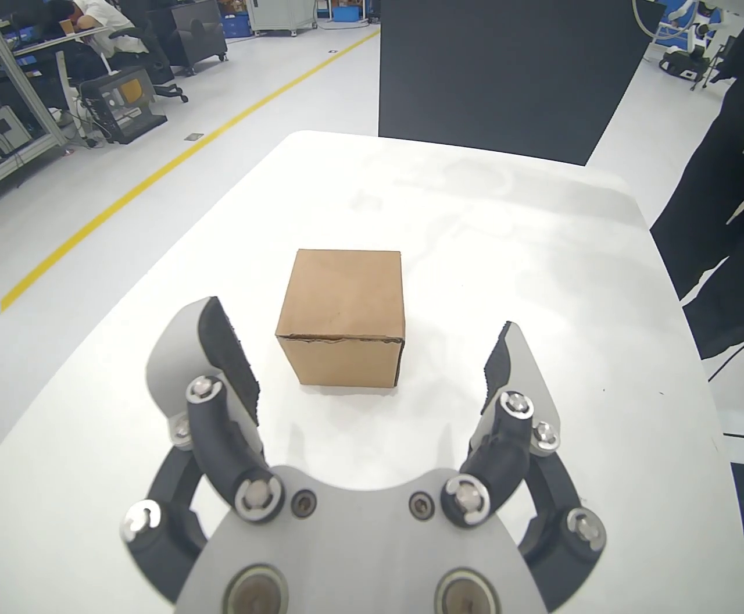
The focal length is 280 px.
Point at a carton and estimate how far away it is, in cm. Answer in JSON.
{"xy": [343, 317], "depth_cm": 18.1}
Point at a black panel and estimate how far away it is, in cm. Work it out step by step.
Pixel: (500, 76)
Opposite edges: (379, 82), (629, 82)
Span in the image = 629 − 379 = 250 px
True span ≈ 73.6 cm
Distance from the camera = focal length × true span / span in the image = 280 × 73.6 / 250 = 82.4 cm
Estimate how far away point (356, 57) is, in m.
3.377
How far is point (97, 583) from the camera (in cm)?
16.1
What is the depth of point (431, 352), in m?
0.257
